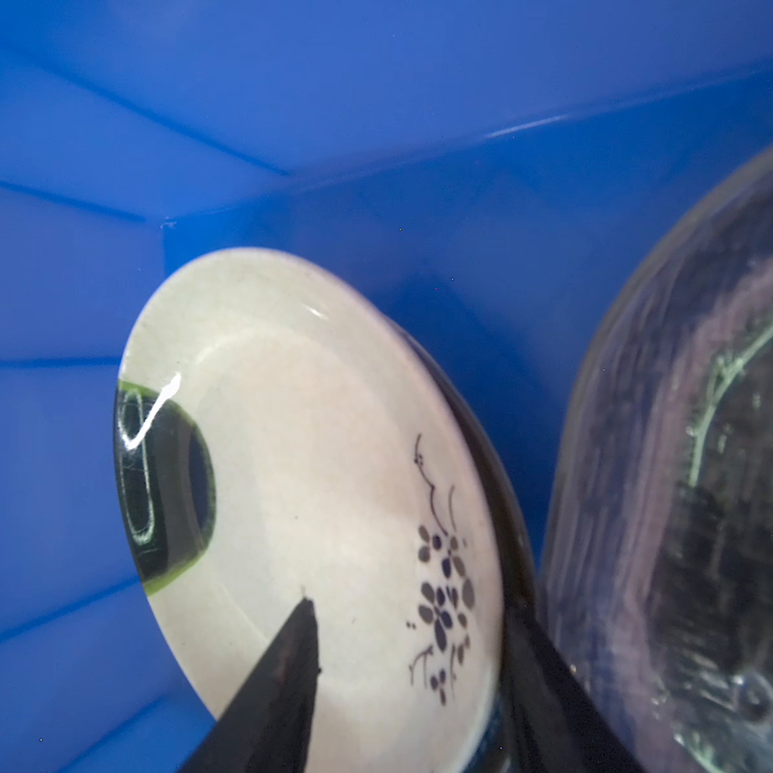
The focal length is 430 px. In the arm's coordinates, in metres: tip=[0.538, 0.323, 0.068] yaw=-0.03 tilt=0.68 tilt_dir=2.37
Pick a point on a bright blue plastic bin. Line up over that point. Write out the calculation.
Bright blue plastic bin: pixel (474, 151)
Going straight down, the gripper lands at: (439, 593)
Offset right in the image ≈ 0.001 m
Offset up in the image ≈ 0.110 m
Image right, in the arm's axes = (cos(yaw), sin(yaw)) = (cos(-0.03), sin(-0.03)) = (1.000, -0.030)
Image up, in the arm's axes = (-sin(yaw), cos(yaw)) = (0.030, 1.000)
Move = offset right * image right + offset up * image up = 0.001 * (1.000, -0.030) + 0.110 * (0.030, 1.000) = (0.004, 0.110) m
New position = tip + move = (0.538, 0.323) + (0.004, 0.110) = (0.542, 0.433) m
Distance to move = sqrt(0.004^2 + 0.110^2) = 0.110 m
Lined up to begin with (within 0.02 m)? 0.110 >= 0.02, so no
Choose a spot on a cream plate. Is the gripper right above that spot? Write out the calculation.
Cream plate: pixel (297, 478)
Going straight down, the gripper lands at: (439, 593)
Offset right in the image ≈ -0.053 m
Offset up in the image ≈ 0.020 m
Image right, in the arm's axes = (cos(yaw), sin(yaw)) = (cos(-0.03), sin(-0.03)) = (1.000, -0.030)
Image up, in the arm's axes = (-sin(yaw), cos(yaw)) = (0.030, 1.000)
Move = offset right * image right + offset up * image up = -0.053 * (1.000, -0.030) + 0.020 * (0.030, 1.000) = (-0.052, 0.022) m
New position = tip + move = (0.538, 0.323) + (-0.052, 0.022) = (0.486, 0.345) m
Distance to move = sqrt((-0.052)^2 + 0.022^2) = 0.056 m
Lined up (within 0.02 m)? 0.056 >= 0.02, so no
